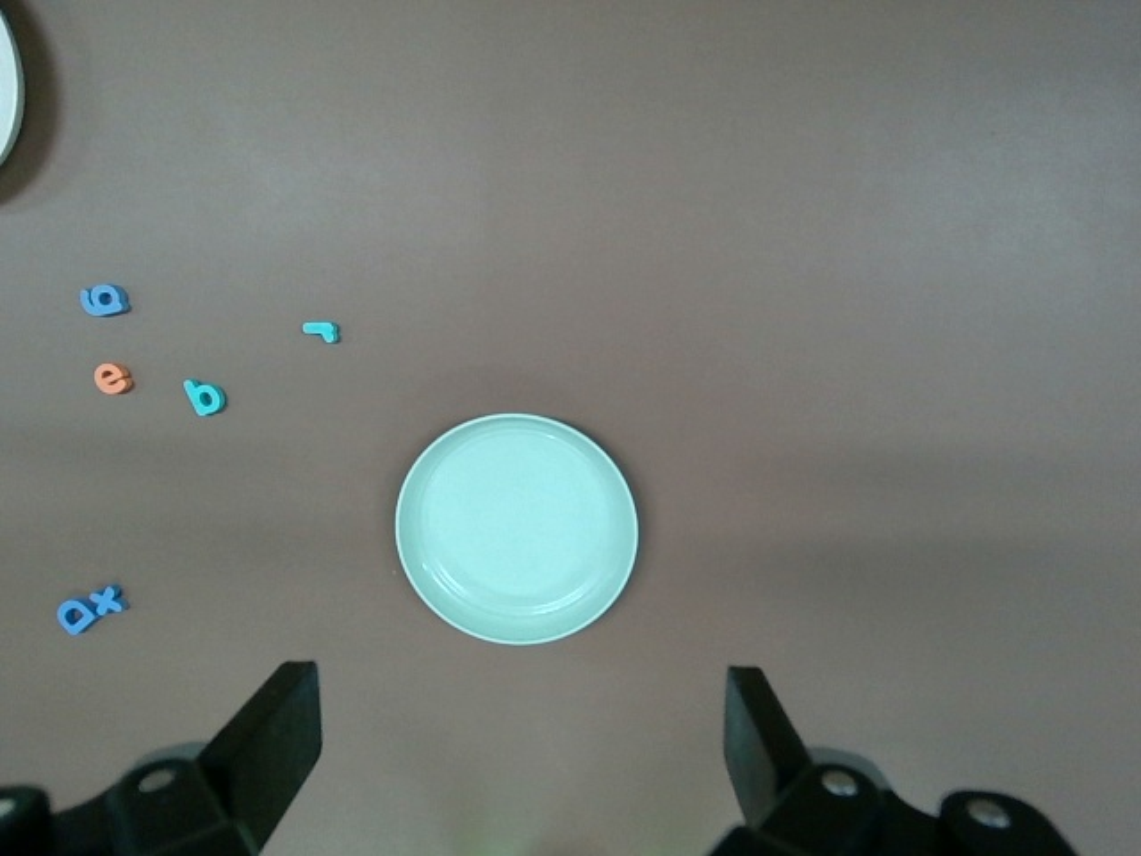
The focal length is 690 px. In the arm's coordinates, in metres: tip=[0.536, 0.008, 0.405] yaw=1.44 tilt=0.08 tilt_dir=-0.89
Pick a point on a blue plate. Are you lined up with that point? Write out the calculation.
Blue plate: pixel (517, 518)
Going straight down, the gripper lands at: (585, 415)
Gap right in the picture ≈ -0.058 m
Gap up in the picture ≈ -0.086 m
Picture right, in the arm's axes = (cos(yaw), sin(yaw)) = (cos(1.44), sin(1.44)) = (0.130, 0.991)
Picture up, in the arm's axes = (-sin(yaw), cos(yaw)) = (-0.991, 0.130)
Move = gap right · picture right + gap up · picture up = -0.058 · (0.130, 0.991) + (-0.086) · (-0.991, 0.130) = (0.078, -0.069) m
New position = tip + move = (0.536, 0.008) + (0.078, -0.069) = (0.614, -0.061) m
Length of the move = √(0.078² + (-0.069)²) = 0.104 m
Lined up (within 0.02 m)? 0.104 ≥ 0.02, so no
